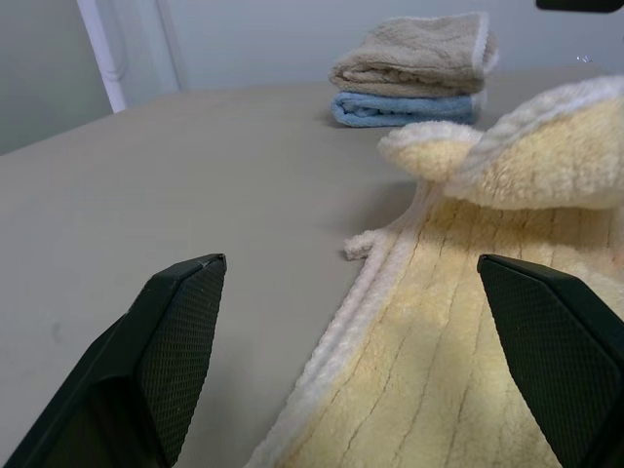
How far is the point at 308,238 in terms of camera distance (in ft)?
0.748

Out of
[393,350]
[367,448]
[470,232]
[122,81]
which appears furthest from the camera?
[122,81]

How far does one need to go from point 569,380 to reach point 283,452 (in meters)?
0.087

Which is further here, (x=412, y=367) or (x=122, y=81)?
(x=122, y=81)

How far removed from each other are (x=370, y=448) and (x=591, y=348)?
2.93 inches

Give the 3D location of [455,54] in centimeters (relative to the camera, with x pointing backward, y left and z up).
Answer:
(-34.6, -13.0, 16.4)

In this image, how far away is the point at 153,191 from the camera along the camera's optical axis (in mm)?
322

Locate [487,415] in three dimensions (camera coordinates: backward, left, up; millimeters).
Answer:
(-117, -54, -55)

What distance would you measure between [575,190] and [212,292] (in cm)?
14.8

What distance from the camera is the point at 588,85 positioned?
157 mm

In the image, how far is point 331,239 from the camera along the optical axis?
0.224 metres

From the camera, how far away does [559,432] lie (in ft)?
0.230

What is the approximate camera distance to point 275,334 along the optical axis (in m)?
0.167

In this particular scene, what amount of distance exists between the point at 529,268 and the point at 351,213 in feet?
0.536

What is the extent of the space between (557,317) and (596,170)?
10.9cm

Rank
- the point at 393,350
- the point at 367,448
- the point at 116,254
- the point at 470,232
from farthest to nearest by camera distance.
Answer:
1. the point at 116,254
2. the point at 470,232
3. the point at 393,350
4. the point at 367,448

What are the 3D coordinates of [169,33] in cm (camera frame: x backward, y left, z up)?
(-82.4, 30.8, 43.6)

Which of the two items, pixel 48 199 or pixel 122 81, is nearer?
pixel 48 199

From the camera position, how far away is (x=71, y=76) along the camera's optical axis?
0.775 m

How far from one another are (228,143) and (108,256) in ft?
0.701

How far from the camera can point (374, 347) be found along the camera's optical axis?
5.70 inches

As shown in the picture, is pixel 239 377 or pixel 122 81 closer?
pixel 239 377

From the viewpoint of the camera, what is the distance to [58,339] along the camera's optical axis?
18.6 centimetres
